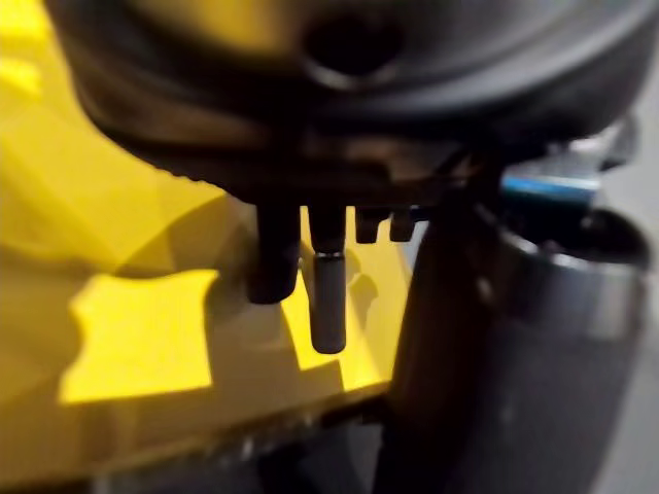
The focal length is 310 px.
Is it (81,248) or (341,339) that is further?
(341,339)

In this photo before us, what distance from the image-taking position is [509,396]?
0.143 feet

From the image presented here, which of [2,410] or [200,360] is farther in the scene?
[200,360]

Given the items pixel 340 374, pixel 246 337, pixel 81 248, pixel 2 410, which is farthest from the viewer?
pixel 340 374

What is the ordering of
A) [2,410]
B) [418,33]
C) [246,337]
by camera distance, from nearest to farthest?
[418,33] → [2,410] → [246,337]

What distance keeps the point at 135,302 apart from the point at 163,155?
58 millimetres

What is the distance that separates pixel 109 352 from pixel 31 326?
0.018 meters

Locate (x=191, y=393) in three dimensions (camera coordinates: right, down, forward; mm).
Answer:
(-47, 40, 97)

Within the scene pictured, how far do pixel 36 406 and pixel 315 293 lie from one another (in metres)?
0.085

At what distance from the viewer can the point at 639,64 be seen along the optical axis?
3.9cm

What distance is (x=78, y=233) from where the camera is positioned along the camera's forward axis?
8.9 cm

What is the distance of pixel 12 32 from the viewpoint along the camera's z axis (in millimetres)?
95

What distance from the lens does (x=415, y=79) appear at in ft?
0.133

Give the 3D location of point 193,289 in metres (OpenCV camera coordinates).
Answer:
(-0.053, 0.009, 0.110)

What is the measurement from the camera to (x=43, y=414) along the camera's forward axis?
0.068 metres

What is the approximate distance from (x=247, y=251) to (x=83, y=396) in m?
0.076

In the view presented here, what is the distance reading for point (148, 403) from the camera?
86 millimetres

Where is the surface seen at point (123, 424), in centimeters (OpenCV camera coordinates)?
(-5.6, 4.1, 7.9)

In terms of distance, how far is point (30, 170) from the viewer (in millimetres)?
90

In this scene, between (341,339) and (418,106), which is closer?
(418,106)

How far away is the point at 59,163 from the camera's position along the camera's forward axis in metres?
0.096

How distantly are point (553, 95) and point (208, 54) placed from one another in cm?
4.6

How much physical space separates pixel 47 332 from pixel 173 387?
0.035 meters
